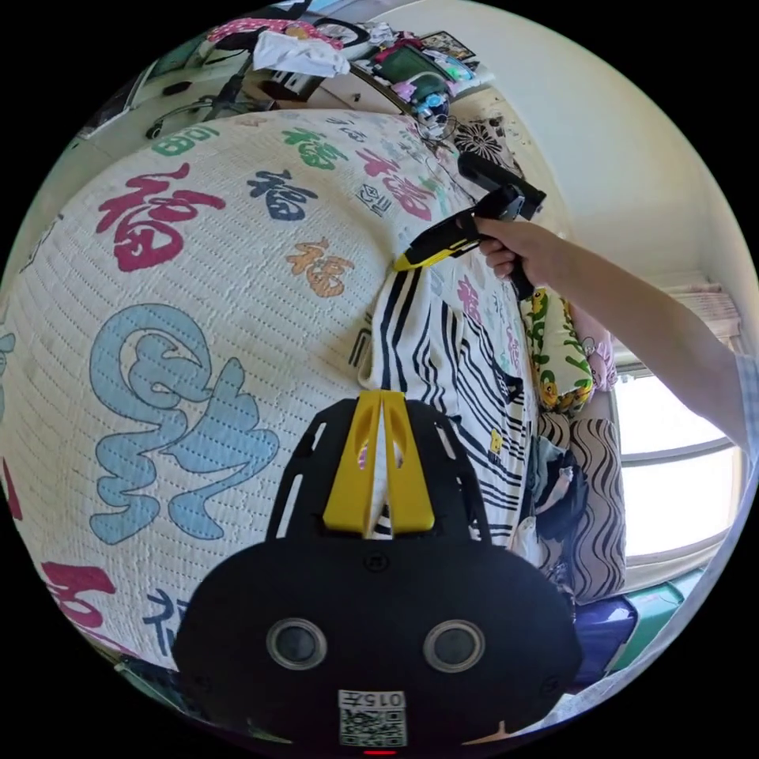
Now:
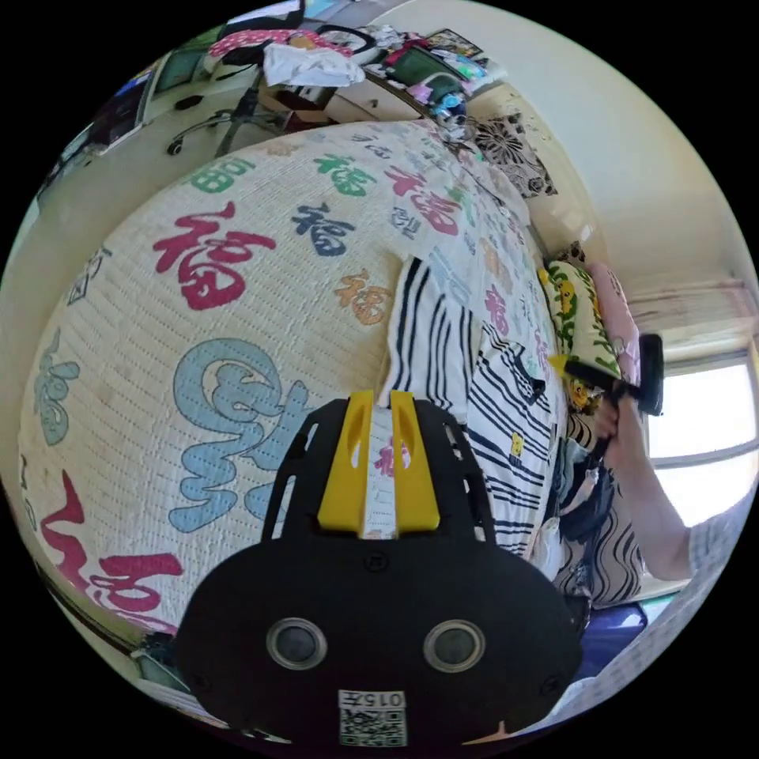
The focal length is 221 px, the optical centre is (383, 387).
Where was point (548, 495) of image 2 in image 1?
[523, 494]
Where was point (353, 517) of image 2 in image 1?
on the gripper
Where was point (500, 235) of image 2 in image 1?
hidden
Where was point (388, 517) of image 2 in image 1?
hidden
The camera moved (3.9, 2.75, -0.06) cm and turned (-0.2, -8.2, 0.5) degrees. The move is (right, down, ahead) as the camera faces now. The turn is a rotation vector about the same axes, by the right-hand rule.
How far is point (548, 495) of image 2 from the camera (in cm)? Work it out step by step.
Same point in image 1: (523, 494)
Lens distortion: too large to triangulate
Estimated depth ~ 56.5 cm
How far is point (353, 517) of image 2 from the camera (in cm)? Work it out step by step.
Same point in image 1: it moves with the camera, so can't triangulate
Estimated depth ~ 6.1 cm
